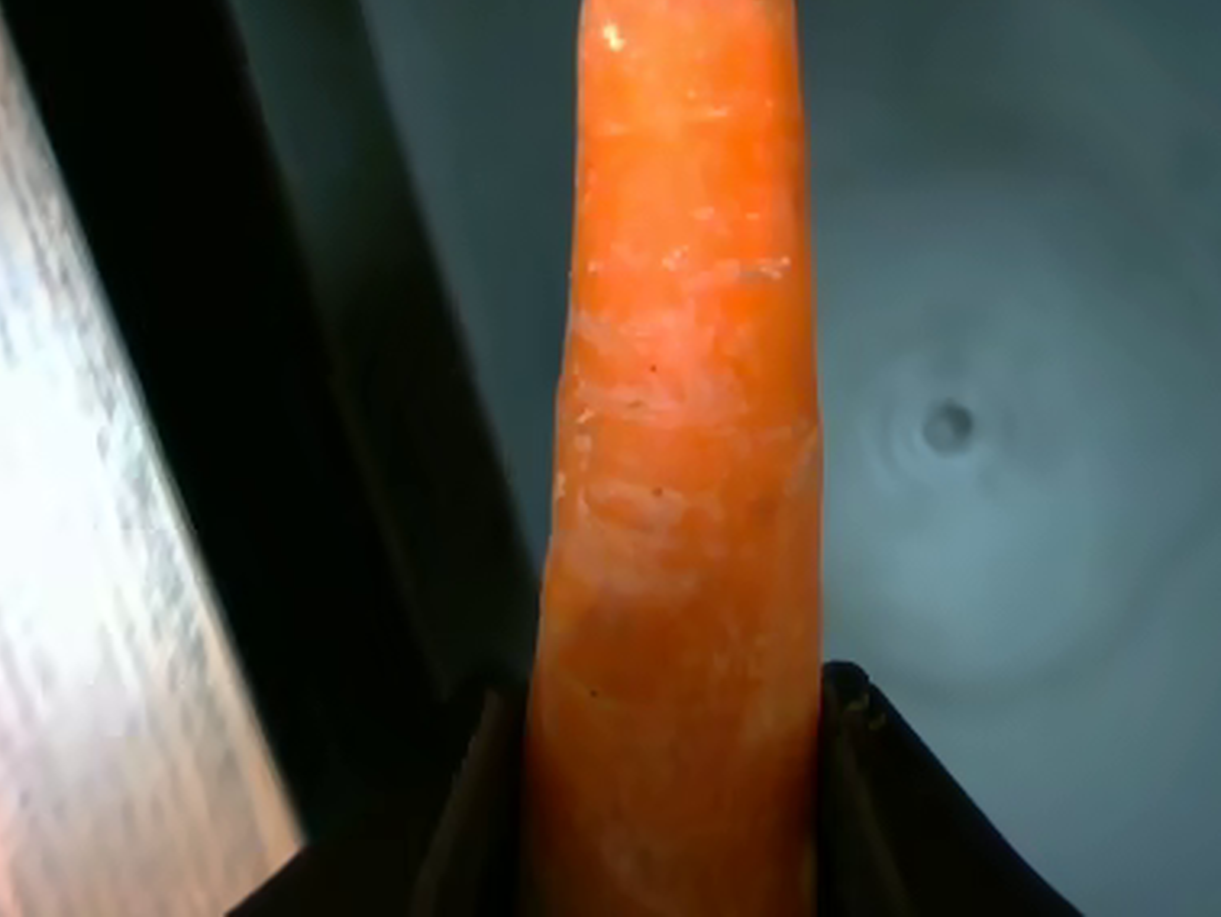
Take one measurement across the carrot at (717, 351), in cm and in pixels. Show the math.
Actual size: about 2.0 cm
Opposite edges: (567, 349), (816, 353)
Size in pixels = sqrt((816 - 567)^2 + (353 - 349)^2) = 249 px
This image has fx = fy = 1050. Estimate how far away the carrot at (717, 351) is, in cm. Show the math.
Depth = focal length * actual size / size in pixels = 1050 * 2.0 / 249 = 8.4 cm
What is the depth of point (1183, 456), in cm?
16.0
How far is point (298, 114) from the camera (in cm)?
14.2
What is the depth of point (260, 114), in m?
0.142
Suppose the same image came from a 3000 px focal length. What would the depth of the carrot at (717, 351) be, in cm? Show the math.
Depth = focal length * actual size / size in pixels = 3000 * 2.0 / 249 = 24.1 cm
